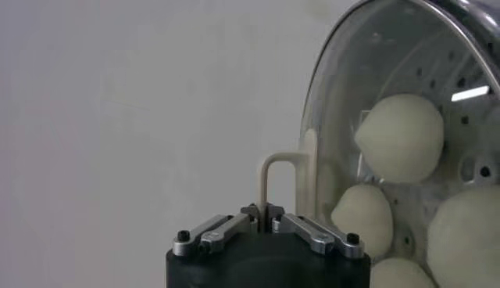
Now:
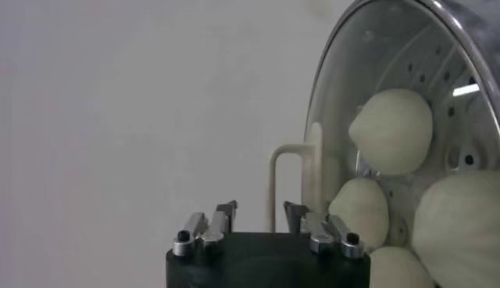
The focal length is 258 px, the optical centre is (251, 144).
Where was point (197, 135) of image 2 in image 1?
[193, 135]
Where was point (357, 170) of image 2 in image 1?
[358, 177]
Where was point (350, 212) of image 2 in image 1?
[352, 220]
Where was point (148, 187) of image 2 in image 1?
[142, 188]
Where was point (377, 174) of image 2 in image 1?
[381, 181]
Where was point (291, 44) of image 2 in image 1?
[290, 44]
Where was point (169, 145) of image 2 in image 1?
[164, 145]
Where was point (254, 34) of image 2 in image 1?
[253, 33]
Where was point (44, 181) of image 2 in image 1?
[34, 180]
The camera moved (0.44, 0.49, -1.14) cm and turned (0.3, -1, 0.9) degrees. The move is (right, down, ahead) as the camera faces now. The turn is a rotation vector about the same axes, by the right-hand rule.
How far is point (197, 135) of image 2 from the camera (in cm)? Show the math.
In image 1: (193, 135)
Lens distortion: small
Without the rotation = (193, 135) rotated by (-0.3, 1, -0.9) degrees = (198, 137)
Disparity in y = 137 - 135 = 2 px, too small to triangulate
Depth ≈ 53.7 cm
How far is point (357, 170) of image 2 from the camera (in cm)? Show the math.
In image 1: (358, 177)
Lens distortion: small
Without the rotation = (358, 177) rotated by (-0.3, 1, -0.9) degrees = (364, 177)
Disparity in x = 364 - 357 = 7 px, too small to triangulate
Depth ≈ 31.6 cm
